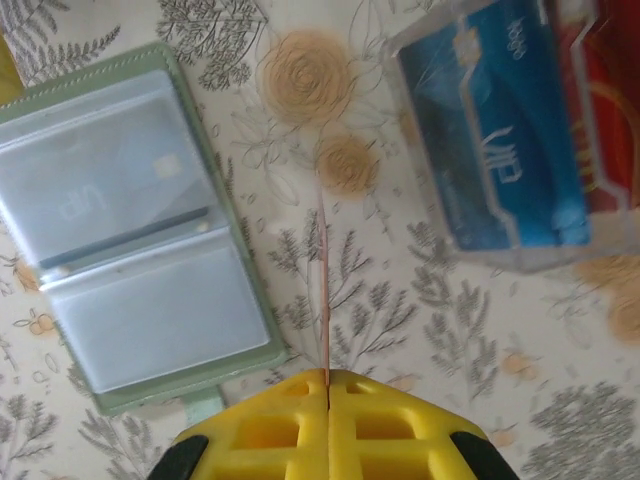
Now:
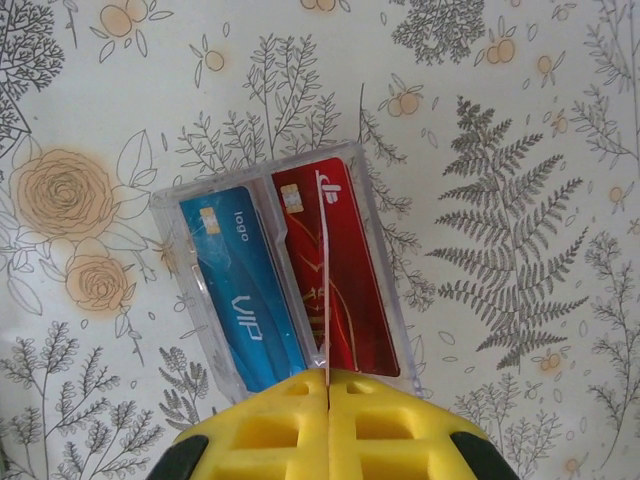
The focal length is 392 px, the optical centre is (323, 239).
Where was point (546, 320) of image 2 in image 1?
out of view
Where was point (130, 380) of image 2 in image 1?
[382, 261]
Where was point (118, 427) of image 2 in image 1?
[376, 309]
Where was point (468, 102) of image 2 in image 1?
out of view
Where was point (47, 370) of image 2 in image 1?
[308, 258]
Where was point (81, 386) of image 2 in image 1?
[339, 272]
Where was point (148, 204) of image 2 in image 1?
[382, 74]
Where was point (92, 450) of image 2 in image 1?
[355, 332]
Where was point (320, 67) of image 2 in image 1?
out of view
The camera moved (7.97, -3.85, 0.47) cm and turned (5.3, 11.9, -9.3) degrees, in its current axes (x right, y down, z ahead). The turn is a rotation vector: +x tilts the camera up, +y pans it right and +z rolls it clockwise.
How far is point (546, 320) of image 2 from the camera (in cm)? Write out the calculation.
Same point in image 1: out of view, so can't triangulate
Depth by eye ≈ 23.2 cm
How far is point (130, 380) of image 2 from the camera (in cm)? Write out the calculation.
Same point in image 1: (382, 261)
Lens distortion: small
Corrected for the turn = (382, 261) rotated by (-5.3, -11.9, 9.3) degrees = (293, 300)
Parallax in x = 293 - 130 = 163 px
Pixels from centre = 293 - 323 = -30 px
Depth = (focal length * move right - pixels from centre * move ahead) / parallax = (392 * 7.97 - (-30) * 0.47) / 163 = (3124.24 - (-14.1)) / 163 = 3138.34 / 163 = 19.3 cm
